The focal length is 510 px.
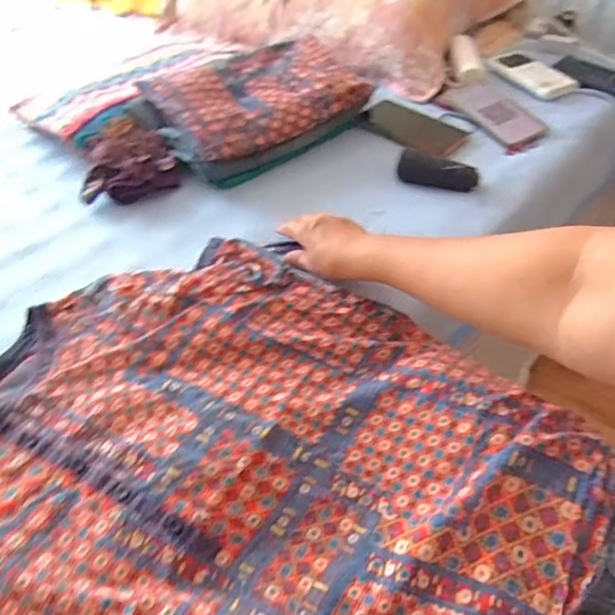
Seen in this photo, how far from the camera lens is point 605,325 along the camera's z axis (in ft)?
1.019

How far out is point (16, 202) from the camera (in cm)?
79.7

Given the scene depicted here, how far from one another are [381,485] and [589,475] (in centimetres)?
16.1

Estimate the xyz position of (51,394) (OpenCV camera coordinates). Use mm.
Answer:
(-238, 81, 477)

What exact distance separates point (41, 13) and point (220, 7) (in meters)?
0.681

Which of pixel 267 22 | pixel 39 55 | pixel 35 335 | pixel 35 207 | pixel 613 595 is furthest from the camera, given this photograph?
pixel 39 55

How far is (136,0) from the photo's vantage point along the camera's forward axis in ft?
4.266

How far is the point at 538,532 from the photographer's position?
38.6 cm

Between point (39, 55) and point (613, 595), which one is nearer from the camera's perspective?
point (613, 595)

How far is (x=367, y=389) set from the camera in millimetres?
479

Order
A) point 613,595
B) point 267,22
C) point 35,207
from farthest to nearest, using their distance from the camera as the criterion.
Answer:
point 267,22 → point 35,207 → point 613,595

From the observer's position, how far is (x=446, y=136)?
2.595ft

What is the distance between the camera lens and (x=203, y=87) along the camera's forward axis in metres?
0.754

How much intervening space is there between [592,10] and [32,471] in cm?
112.7

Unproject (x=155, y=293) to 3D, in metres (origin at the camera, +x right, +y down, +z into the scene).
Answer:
(-0.160, -0.015, 0.540)

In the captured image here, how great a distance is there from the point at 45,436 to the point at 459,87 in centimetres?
79.0

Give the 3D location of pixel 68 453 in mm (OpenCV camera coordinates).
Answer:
(-202, 124, 436)

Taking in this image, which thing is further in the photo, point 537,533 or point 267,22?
point 267,22

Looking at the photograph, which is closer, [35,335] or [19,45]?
[35,335]

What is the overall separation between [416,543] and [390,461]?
7.3 centimetres

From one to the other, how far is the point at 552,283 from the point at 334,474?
0.235 meters

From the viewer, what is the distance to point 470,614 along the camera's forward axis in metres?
0.360

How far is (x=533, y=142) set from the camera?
763mm
